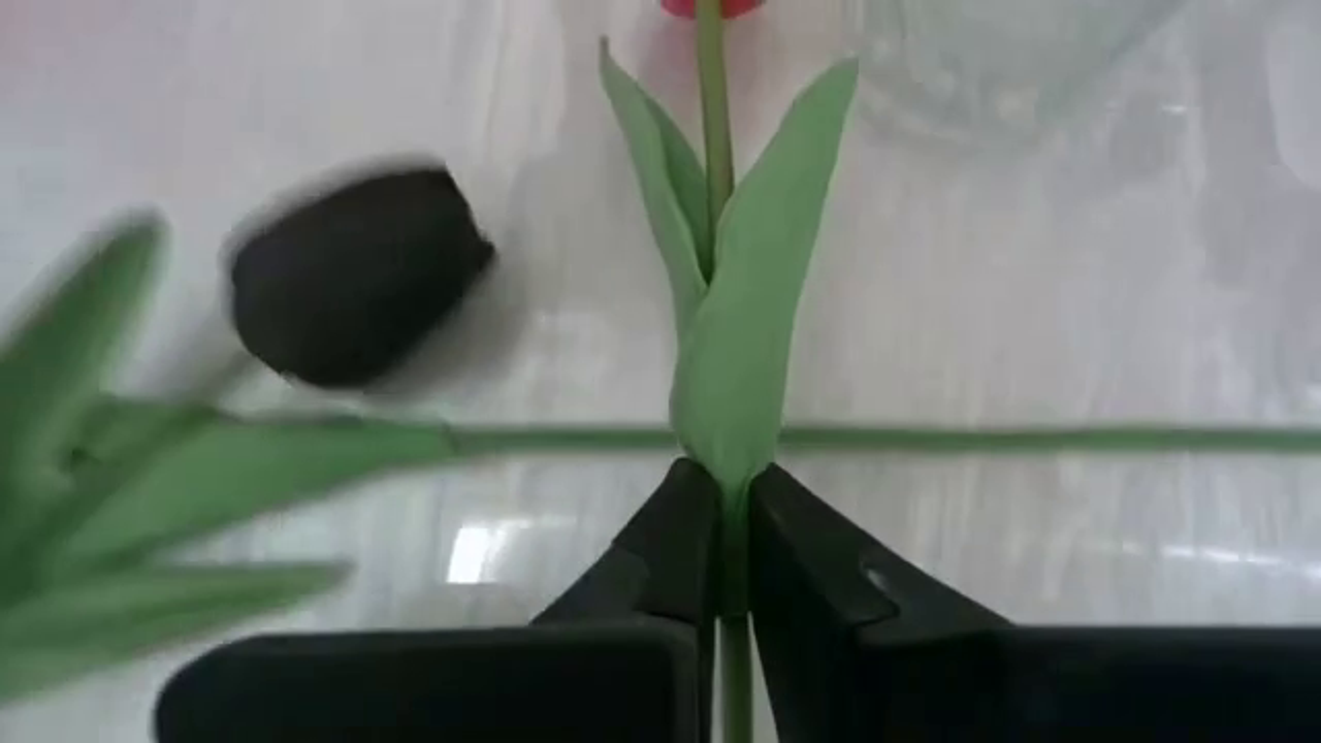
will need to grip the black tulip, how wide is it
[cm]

Around 4.1 centimeters

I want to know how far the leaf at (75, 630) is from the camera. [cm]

Around 10.9 centimeters

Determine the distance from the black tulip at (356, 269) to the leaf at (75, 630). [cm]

Around 7.7 centimeters

